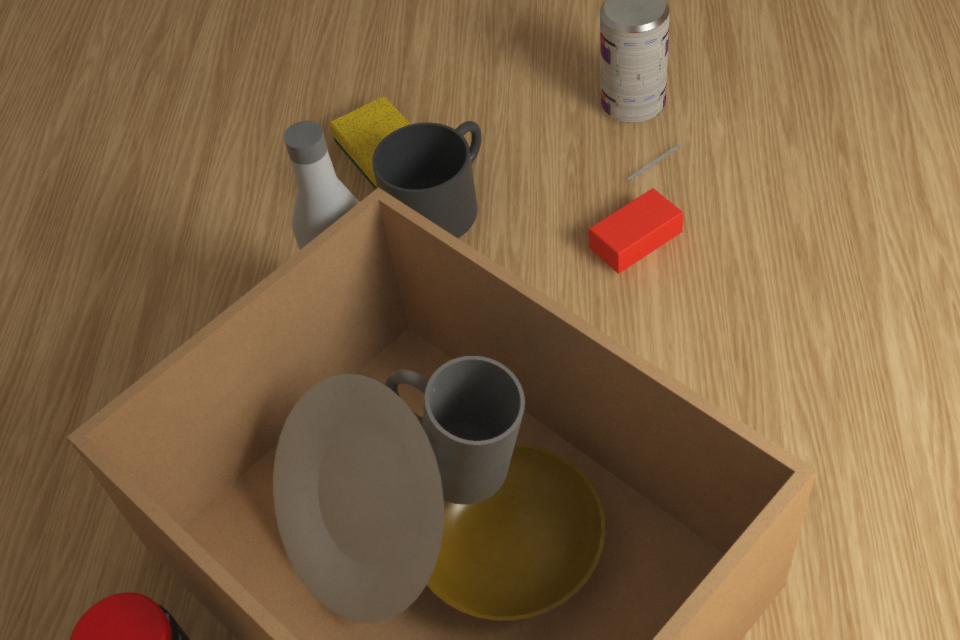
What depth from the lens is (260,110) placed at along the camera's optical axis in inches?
48.57

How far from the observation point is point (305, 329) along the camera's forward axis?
91.4cm

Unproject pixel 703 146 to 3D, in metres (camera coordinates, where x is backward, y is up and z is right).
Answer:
(-1.138, 0.172, 0.222)

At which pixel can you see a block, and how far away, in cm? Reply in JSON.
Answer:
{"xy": [635, 230], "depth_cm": 104.0}

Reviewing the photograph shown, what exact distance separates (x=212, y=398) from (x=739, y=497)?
0.40 metres

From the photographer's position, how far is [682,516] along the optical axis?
877 mm

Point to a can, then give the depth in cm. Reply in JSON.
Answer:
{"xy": [634, 58], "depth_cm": 109.7}

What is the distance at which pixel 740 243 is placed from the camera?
1057 millimetres

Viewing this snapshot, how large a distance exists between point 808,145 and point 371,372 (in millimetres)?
487

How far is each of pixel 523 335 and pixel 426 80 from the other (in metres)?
0.47

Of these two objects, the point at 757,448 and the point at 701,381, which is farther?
the point at 701,381

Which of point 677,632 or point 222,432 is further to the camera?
point 222,432

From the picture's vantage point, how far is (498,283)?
0.84 m

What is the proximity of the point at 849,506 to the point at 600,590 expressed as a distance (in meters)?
0.21

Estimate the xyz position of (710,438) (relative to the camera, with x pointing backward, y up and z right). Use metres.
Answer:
(-0.768, -0.079, 0.155)

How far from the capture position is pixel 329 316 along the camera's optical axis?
0.93 metres

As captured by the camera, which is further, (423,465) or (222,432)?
(222,432)

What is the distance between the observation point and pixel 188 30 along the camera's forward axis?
133.2 cm

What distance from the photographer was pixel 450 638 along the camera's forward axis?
84.7 centimetres
